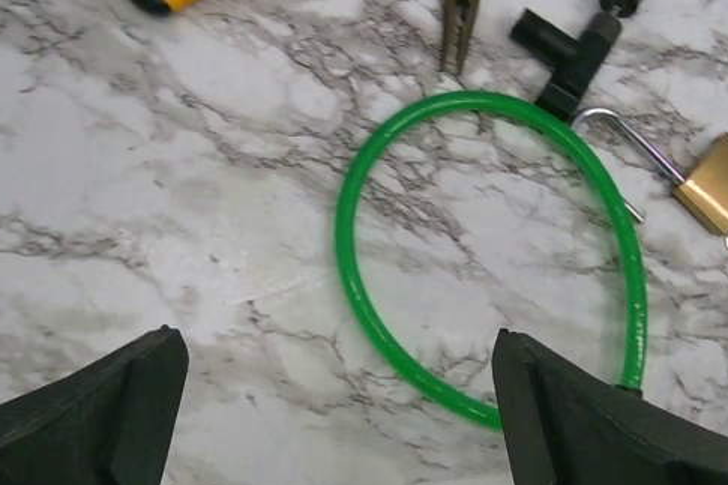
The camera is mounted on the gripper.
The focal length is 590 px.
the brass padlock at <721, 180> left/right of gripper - Right.
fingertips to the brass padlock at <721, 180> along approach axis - 21.0 cm.
